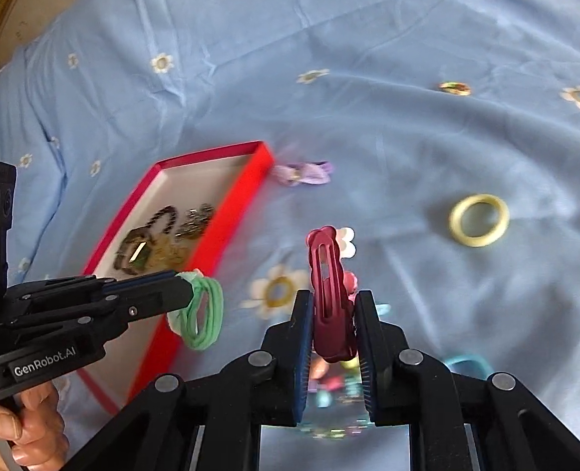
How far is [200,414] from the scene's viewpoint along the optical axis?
0.069 meters

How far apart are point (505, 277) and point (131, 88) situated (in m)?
0.697

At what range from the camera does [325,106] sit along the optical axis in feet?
1.041

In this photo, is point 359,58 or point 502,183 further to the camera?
point 359,58

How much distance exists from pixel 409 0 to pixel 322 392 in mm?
475

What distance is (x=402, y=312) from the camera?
0.161m

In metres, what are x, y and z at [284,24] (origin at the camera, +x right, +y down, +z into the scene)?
(-0.020, -0.344, 0.420)

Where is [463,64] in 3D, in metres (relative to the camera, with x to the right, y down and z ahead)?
(0.189, -0.192, 0.264)

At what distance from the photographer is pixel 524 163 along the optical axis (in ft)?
0.544

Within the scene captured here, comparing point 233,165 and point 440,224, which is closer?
point 440,224

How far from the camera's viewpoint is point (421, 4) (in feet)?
1.021

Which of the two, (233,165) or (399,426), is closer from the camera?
(399,426)

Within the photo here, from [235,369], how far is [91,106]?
79.5 centimetres

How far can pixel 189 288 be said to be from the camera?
171 millimetres

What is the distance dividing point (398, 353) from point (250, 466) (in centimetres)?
5.4

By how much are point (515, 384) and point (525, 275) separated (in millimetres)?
103

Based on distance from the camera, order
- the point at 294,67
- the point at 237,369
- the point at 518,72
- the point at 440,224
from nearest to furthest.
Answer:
the point at 237,369 → the point at 440,224 → the point at 518,72 → the point at 294,67

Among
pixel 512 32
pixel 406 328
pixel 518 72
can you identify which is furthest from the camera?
pixel 512 32

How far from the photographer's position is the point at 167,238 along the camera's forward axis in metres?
0.281

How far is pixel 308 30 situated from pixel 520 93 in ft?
1.098

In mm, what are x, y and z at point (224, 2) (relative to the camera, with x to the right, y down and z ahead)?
(-135, -414, 432)

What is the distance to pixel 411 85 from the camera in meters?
0.274

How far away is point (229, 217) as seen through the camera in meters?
0.267
